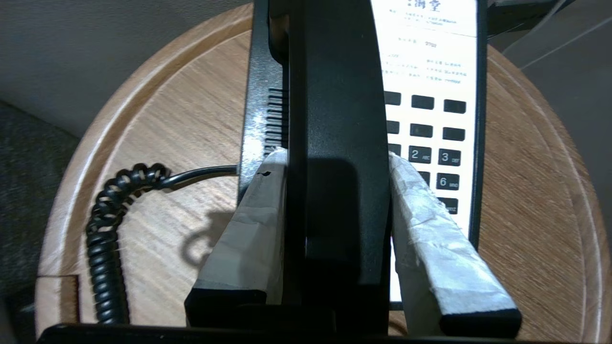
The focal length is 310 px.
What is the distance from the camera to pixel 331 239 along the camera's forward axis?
92 millimetres

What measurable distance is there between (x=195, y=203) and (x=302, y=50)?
14.6cm

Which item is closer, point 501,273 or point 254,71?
point 254,71

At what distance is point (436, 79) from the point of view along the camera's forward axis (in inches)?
7.58

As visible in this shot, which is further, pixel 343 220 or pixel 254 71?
pixel 254 71

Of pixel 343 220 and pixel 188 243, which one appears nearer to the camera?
pixel 343 220

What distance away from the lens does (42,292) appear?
186 mm

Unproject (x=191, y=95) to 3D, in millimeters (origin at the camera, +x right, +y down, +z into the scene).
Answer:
(-83, -58, 223)

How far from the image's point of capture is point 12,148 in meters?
0.410

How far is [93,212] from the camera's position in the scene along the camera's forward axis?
0.624ft

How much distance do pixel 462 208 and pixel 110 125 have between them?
236 millimetres

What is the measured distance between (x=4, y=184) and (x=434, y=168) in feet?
1.603

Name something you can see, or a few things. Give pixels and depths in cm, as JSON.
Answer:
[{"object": "round table", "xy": [526, 215], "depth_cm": 24.9}, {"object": "handset", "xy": [334, 144], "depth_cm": 9.7}]

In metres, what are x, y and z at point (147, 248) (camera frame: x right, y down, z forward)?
(-0.105, 0.048, 0.204)

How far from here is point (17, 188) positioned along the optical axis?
402mm

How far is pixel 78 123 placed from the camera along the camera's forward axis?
57.3 cm

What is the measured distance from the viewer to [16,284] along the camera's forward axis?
1.215ft

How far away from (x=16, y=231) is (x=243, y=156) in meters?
0.391
